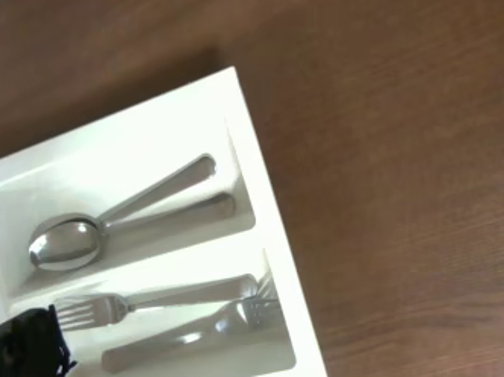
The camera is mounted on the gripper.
**Question:** Would the gripper have to move left or right to meet the metal spoon?
**Answer:** left

**Question:** right of the claw: the fork at column 86, row 310?
**Answer:** nope

**Question:** How far away along the pointing direction is the fork at column 86, row 310 from the gripper fingertips, in inches?
**Answer:** 10.5 inches

**Question:** What advance is still needed to bring the fingertips level with the metal spoon, in inches?
**Answer:** 11.4 inches

